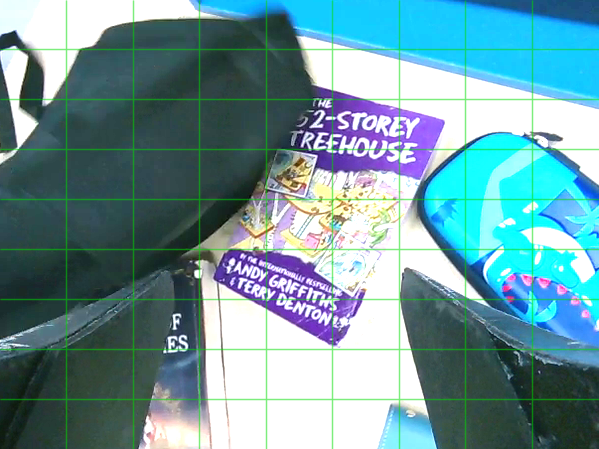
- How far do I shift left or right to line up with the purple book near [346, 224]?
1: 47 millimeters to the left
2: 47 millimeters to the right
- 2
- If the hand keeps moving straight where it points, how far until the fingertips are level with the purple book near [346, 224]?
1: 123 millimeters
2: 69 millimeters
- 1
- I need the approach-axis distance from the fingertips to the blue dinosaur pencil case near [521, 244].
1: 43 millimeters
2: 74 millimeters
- 2
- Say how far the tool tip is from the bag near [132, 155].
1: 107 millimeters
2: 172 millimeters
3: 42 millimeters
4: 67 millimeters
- 2
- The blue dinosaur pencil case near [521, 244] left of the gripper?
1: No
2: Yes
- 1
